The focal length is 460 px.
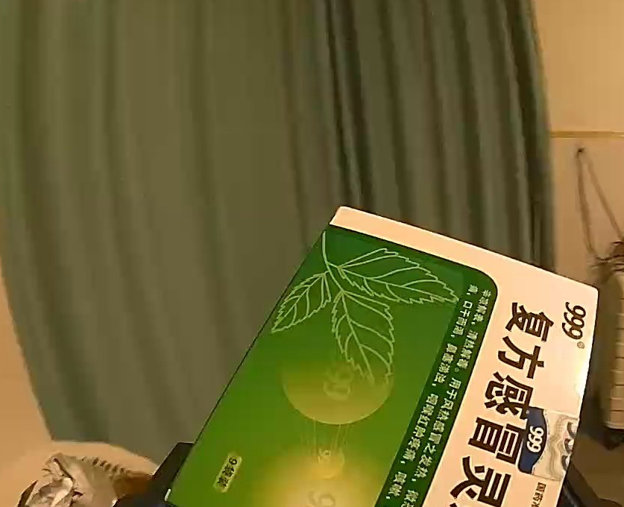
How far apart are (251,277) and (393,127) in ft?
3.124

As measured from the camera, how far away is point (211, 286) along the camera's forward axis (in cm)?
131.0

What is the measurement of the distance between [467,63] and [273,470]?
196.6cm

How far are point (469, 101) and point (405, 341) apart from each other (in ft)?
6.214

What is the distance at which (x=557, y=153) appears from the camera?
159.3 cm

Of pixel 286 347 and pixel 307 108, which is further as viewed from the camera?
pixel 307 108

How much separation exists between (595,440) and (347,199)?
4.676 feet

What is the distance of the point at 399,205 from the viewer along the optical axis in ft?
6.566

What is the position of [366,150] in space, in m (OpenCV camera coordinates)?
(0.230, -0.455, 1.991)

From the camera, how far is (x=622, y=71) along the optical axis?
1391 millimetres

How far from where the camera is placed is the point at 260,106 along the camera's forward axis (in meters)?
1.550

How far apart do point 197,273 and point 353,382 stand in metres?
1.200

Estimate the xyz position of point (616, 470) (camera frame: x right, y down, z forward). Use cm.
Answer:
(100.7, 69.5, 115.5)

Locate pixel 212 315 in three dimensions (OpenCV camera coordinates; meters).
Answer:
(-0.287, 0.172, 1.298)

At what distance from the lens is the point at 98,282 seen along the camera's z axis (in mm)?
961

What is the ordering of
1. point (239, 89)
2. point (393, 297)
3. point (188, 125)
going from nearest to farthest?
point (393, 297)
point (188, 125)
point (239, 89)

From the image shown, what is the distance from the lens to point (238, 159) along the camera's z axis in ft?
4.737

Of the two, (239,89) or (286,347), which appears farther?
(239,89)

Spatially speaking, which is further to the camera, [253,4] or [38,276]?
[253,4]

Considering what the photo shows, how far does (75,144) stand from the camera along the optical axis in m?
0.908

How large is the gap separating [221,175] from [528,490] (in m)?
1.369

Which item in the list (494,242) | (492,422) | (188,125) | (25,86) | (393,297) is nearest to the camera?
(492,422)

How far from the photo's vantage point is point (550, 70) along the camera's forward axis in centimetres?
155.1
